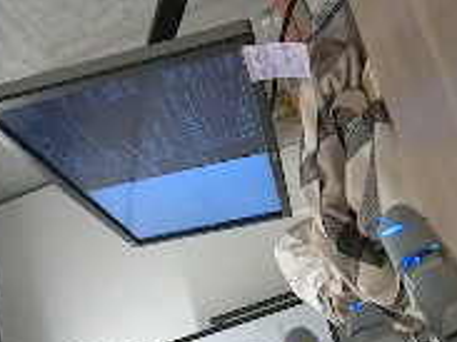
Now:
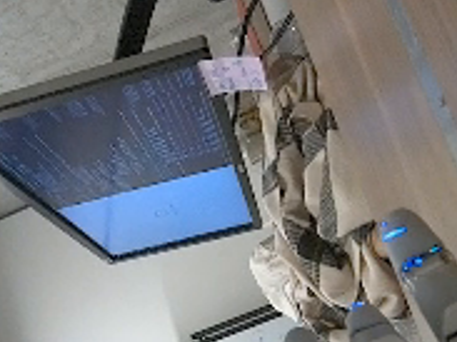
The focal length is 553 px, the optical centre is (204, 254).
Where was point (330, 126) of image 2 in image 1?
[381, 117]
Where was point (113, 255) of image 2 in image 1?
[139, 239]
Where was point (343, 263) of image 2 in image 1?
[382, 261]
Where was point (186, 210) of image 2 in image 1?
[215, 197]
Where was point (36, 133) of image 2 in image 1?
[70, 115]
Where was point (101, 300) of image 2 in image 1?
[123, 281]
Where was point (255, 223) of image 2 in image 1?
[285, 211]
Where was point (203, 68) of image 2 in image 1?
[246, 54]
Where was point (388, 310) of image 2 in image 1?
hidden
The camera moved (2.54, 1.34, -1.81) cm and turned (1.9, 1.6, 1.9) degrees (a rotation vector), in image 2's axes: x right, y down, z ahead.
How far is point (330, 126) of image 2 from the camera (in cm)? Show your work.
Match in image 1: (381, 117)
Lens distortion: small, but non-square pixels can throw off triangulation
Depth by eye ≈ 62.8 cm
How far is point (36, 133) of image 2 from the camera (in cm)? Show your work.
Match in image 1: (70, 115)
Lens distortion: small, but non-square pixels can throw off triangulation
Depth by eye ≈ 75.1 cm
